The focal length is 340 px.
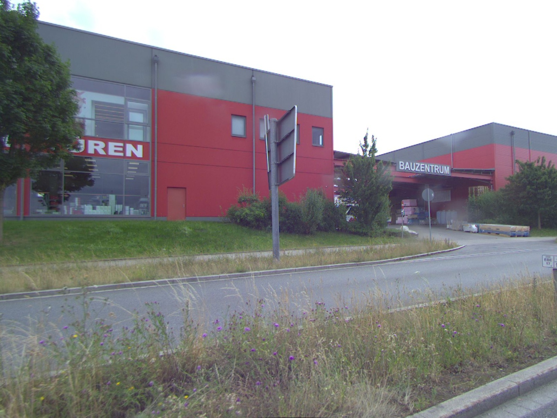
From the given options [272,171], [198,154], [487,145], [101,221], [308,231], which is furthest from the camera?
[487,145]

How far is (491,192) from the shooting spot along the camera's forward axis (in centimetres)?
3179

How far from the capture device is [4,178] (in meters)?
14.4

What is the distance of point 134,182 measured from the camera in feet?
109

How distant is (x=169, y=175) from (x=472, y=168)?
108 ft

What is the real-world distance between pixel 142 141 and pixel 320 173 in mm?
13179

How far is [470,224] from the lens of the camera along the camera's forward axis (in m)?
29.6

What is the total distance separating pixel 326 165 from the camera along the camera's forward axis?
2797 cm

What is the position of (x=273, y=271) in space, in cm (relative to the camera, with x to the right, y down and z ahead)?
(-13, 158, 909)

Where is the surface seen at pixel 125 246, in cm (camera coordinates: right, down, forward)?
(-643, 154, 1482)

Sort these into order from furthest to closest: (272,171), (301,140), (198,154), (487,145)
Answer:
(487,145), (301,140), (198,154), (272,171)

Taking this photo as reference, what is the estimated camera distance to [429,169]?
33.3m

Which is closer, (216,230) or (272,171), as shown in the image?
(272,171)

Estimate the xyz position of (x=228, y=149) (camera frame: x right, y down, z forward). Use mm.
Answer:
(-3487, -4007, 24490)

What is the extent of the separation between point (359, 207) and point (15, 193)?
65.3 ft

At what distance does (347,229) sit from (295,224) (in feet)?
14.4

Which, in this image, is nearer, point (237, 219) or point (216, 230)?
point (216, 230)

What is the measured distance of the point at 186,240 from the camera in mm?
16375

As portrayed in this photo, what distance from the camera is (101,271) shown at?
978 centimetres

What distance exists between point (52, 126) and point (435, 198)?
42.8m

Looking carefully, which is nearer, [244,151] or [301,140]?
[244,151]

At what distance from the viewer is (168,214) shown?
2267 cm

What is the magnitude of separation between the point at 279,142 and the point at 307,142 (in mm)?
15286
